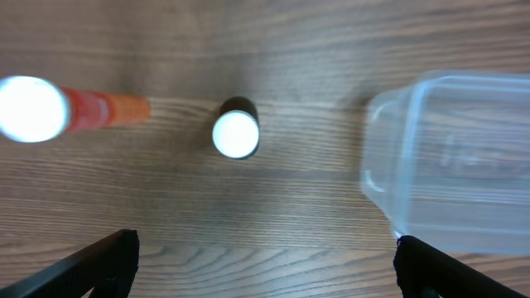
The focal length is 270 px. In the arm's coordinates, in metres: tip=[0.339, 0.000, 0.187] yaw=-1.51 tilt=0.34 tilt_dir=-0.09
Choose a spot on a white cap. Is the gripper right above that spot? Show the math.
White cap: at (236, 128)
Where the gripper would land: (255, 160)
Error right in the picture ≈ -0.013 m
Error up in the picture ≈ 0.038 m
Picture right, in the arm's axes = (cos(yaw), sin(yaw)) = (cos(-1.51), sin(-1.51)) = (0.061, -0.998)
Picture up, in the arm's axes = (-sin(yaw), cos(yaw)) = (0.998, 0.061)
Move = error right * picture right + error up * picture up = -0.013 * (0.061, -0.998) + 0.038 * (0.998, 0.061) = (0.037, 0.015) m
Goal = tip + move = (0.339, 0.000) + (0.037, 0.015) = (0.376, 0.015) m
Length of the move = sqrt(0.037^2 + 0.015^2) = 0.040 m
Lined up (within 0.02 m)? 0.040 >= 0.02, so no
